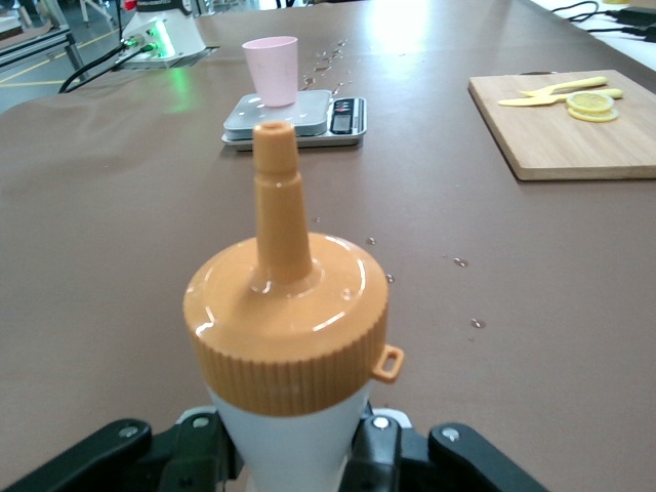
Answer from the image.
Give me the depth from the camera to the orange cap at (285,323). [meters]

I'd estimate 0.085 meters.

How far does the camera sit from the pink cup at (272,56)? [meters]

The pink cup at (272,56) sits about 0.529 meters away.

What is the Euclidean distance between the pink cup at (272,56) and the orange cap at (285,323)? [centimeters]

Somewhere around 52.5 centimeters.

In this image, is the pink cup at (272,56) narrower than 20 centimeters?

Yes.

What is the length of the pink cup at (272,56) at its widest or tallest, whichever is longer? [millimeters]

Looks like 101 millimeters.

